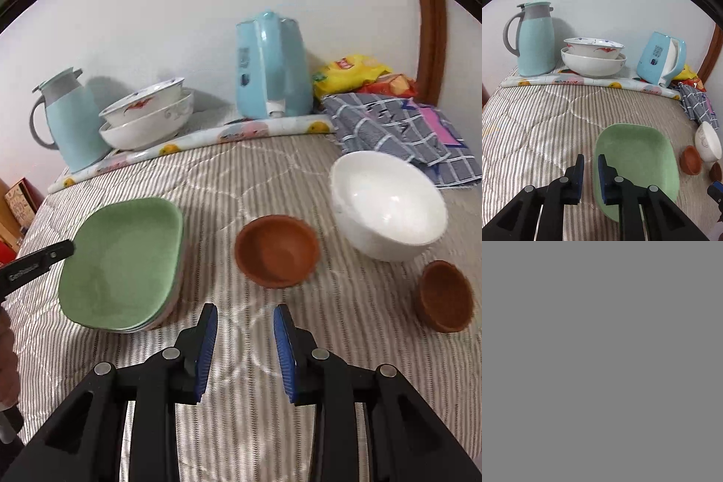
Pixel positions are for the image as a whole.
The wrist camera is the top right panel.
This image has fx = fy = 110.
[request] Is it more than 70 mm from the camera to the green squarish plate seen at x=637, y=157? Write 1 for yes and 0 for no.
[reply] 1
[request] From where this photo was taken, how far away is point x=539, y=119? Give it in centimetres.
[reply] 19.9
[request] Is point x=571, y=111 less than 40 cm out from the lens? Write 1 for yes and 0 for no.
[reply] 1
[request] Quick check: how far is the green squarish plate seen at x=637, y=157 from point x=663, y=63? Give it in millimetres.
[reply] 317
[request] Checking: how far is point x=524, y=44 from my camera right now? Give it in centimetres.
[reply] 19.9
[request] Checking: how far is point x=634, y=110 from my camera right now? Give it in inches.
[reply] 10.6
